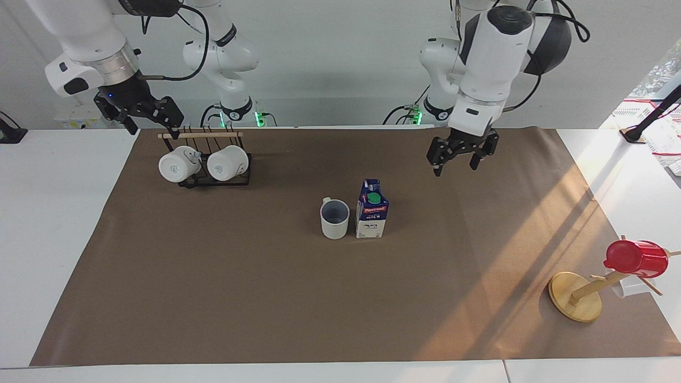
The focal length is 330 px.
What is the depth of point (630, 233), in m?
1.015
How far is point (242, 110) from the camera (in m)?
1.274
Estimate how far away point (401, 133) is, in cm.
124.4
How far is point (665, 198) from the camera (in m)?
1.105
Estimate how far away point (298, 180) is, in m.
1.102
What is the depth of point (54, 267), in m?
0.902
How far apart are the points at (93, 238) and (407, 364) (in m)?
0.945
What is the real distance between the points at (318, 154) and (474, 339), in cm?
74.4
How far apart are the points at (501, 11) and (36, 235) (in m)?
1.296
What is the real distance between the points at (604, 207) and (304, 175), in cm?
99.3
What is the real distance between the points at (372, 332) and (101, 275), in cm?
74.8
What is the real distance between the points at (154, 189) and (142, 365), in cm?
53.2
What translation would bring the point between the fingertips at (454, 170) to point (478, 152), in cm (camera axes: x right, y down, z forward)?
3.1, -3.6, -5.5
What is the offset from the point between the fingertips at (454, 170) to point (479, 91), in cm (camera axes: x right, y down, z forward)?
-2.3, -12.5, -19.2
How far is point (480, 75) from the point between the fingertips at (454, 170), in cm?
26.0
